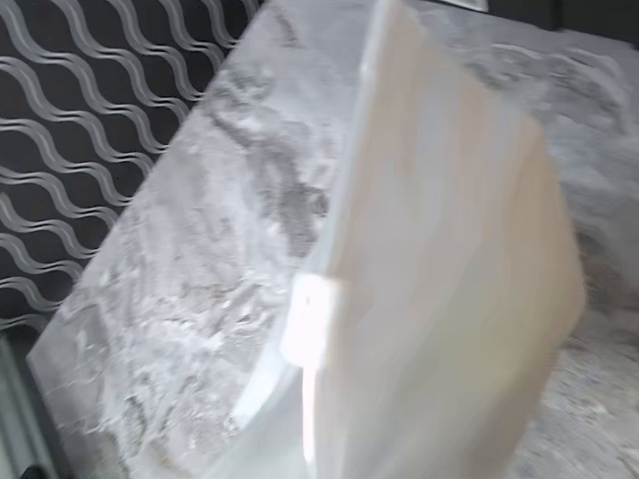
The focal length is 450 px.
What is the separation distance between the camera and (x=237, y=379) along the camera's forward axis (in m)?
0.360

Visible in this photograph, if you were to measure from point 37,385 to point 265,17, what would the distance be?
474 mm

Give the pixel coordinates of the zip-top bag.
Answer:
(439,246)

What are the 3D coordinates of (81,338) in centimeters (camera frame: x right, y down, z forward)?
(-26.1, 10.4, 49.3)

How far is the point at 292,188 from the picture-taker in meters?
0.418

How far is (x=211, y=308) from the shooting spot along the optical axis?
1.341 ft

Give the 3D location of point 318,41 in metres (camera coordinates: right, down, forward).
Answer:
(0.000, -0.186, 0.487)

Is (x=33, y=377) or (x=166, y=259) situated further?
(x=33, y=377)

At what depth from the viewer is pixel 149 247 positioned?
49.4 centimetres

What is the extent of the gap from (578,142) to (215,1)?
47.6 cm

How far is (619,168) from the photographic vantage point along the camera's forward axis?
0.280 m

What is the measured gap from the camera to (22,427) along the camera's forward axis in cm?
47.9

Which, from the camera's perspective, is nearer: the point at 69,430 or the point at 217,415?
the point at 217,415

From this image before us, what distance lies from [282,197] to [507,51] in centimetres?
21.3

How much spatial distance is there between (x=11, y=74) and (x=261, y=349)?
1.265 ft

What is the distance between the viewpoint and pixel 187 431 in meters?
0.364

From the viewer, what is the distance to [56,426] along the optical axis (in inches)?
17.96

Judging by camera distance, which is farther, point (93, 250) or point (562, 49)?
point (93, 250)
